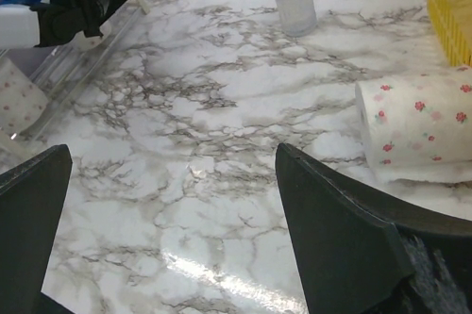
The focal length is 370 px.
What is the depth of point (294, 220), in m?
0.126
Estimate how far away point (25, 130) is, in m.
0.794
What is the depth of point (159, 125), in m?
0.659
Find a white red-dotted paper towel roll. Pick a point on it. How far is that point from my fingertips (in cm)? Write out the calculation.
Where the fingertips would meet: pixel (170, 154), depth ≈ 14.9 cm
White red-dotted paper towel roll: pixel (423, 122), depth ≈ 38.8 cm
Ahead = object depth − fingertip depth = 38.8 − 14.9 = 23.9 cm
Right of the fingertips ≈ 25.8 cm
Down from the fingertips ≈ -0.2 cm
Straight-line distance = √(ahead² + right² + down²) = √(23.9² + 25.8² + (-0.2)²) = 35.2 cm
